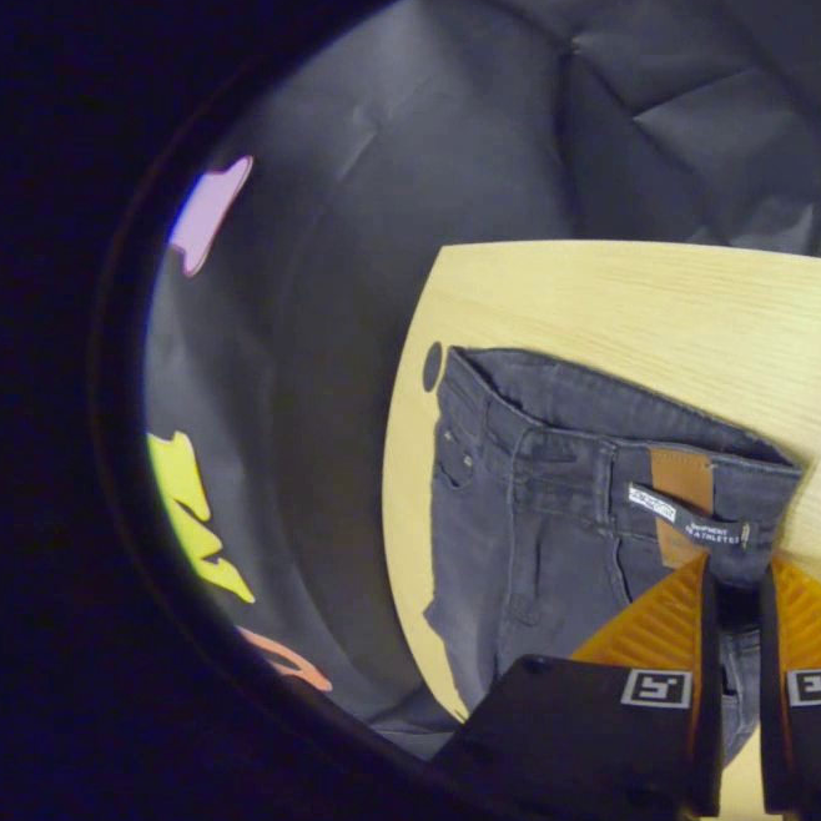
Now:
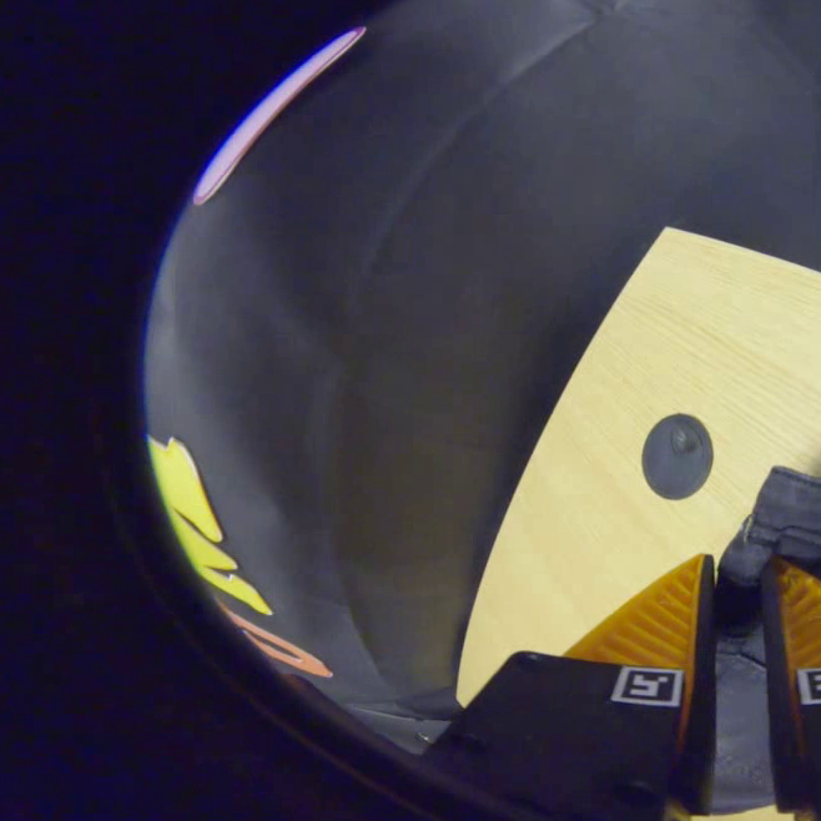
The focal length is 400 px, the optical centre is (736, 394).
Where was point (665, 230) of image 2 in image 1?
[442, 248]
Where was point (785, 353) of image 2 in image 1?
[462, 290]
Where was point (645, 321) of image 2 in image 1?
[429, 304]
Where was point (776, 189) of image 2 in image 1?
[514, 202]
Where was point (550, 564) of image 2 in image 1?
[402, 478]
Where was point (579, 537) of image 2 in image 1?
[408, 446]
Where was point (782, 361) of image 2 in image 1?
[461, 294]
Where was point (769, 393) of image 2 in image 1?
[455, 313]
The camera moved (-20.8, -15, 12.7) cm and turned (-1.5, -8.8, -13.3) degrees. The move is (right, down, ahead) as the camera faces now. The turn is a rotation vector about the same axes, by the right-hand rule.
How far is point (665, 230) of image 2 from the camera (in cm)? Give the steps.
Same point in image 1: (442, 248)
Lens distortion: too large to triangulate
Depth: about 31.8 cm
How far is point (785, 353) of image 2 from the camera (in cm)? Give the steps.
Same point in image 1: (462, 290)
Lens distortion: too large to triangulate
Depth: about 21.3 cm
